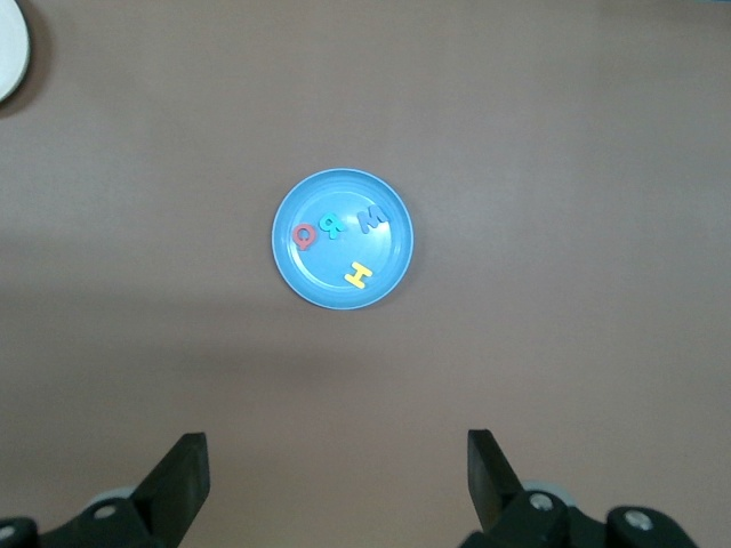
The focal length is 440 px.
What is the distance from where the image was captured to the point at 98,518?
3.92 inches

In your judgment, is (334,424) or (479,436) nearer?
(479,436)

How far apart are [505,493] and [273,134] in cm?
60.4

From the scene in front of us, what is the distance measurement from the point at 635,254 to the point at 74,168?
2.711 ft

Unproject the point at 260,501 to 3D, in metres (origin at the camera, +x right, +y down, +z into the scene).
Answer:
(-0.164, 0.345, 0.671)

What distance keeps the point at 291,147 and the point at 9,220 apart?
42.8 centimetres

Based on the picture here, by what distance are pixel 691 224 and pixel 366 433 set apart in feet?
1.864

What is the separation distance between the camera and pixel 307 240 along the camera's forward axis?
2.071ft

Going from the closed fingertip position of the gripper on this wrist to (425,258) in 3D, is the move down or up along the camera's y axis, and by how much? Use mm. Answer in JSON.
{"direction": "up", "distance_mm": 85}

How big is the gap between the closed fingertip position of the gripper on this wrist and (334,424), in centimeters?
52.5

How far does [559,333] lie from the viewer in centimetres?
65.0

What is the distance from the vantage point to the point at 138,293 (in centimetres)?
64.8

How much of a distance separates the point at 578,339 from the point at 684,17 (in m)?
0.479

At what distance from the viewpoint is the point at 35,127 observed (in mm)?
631

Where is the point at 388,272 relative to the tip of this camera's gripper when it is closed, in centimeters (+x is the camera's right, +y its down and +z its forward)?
(4.0, -6.5, 46.4)

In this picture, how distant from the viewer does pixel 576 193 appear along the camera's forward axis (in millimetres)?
636

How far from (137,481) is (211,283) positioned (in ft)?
1.069

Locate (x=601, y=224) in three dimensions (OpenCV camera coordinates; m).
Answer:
(0.339, -0.075, 0.639)

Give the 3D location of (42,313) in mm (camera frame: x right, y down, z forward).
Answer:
(-484, 56, 651)

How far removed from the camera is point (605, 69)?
0.624m

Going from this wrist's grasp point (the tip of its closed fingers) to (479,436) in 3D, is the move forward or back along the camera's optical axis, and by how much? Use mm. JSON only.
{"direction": "back", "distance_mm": 21}

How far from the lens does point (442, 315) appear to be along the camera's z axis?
649 millimetres

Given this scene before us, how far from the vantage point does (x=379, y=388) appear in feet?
2.155

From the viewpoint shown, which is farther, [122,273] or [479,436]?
[122,273]
